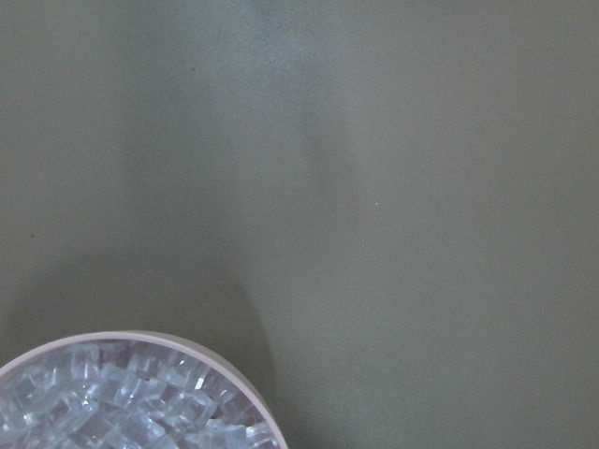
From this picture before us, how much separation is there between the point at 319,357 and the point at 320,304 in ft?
0.132

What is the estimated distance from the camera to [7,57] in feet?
1.060

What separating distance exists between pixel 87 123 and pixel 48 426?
0.679 ft

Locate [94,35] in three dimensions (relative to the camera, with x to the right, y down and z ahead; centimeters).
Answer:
(-15.6, -14.2, 32.5)

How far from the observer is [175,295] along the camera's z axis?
325 millimetres

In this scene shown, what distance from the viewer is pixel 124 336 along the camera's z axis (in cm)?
22.8

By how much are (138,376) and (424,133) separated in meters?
0.260

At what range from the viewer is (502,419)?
33.1 centimetres

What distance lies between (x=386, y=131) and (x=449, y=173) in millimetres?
59

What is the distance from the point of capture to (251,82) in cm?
32.8

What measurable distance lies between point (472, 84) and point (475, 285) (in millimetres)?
155

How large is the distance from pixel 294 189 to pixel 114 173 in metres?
0.135

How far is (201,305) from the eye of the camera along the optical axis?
0.325m

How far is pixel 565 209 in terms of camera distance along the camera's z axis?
334 millimetres

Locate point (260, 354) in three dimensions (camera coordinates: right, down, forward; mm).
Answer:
(-30, 99, 326)

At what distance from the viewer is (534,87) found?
0.335 m

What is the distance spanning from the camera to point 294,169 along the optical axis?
12.94 inches

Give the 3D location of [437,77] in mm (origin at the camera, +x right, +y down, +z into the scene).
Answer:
(105, -112, 333)
